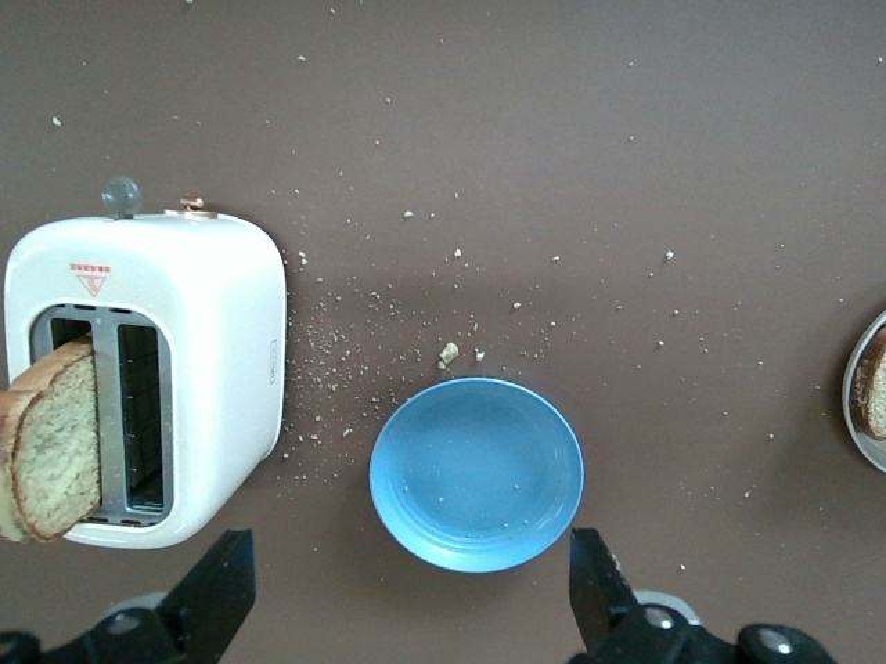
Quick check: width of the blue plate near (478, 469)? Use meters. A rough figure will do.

around 0.20 m

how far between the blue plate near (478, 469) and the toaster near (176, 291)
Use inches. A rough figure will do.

around 12 in

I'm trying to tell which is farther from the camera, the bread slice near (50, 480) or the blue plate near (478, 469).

the blue plate

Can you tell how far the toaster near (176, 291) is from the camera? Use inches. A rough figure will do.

around 13 in

